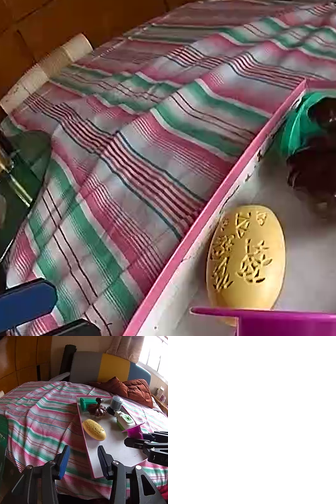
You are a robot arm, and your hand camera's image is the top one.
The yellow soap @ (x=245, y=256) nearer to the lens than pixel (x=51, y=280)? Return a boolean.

true

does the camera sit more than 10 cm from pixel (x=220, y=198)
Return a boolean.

true

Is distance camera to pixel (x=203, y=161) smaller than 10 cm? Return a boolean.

false

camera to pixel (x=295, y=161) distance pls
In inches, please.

8.7 in

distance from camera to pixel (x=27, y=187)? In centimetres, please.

45.9 cm

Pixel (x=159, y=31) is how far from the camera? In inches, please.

30.1 in

